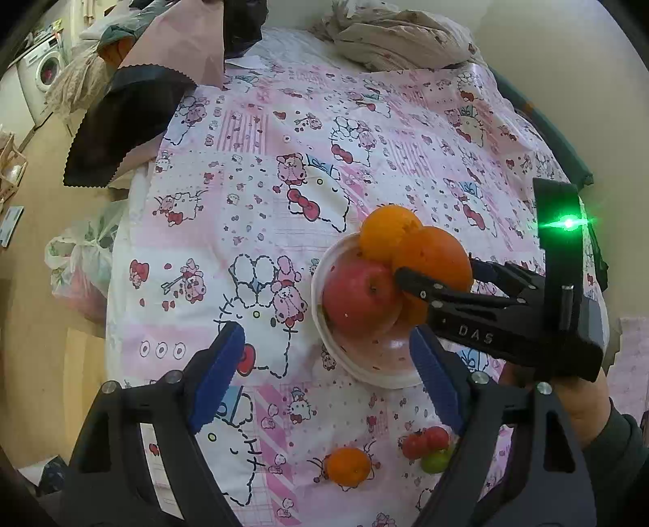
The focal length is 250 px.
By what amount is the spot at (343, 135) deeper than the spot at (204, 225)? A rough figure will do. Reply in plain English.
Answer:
Looks like 161 mm.
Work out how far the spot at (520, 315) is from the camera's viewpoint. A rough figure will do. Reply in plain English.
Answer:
Maybe 107 mm.
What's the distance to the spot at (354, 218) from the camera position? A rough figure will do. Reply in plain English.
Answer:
It's 346 mm away.
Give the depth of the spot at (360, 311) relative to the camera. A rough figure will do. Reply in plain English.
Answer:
Roughly 226 mm from the viewpoint.
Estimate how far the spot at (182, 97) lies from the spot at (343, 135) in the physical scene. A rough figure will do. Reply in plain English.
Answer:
They're about 318 mm apart.
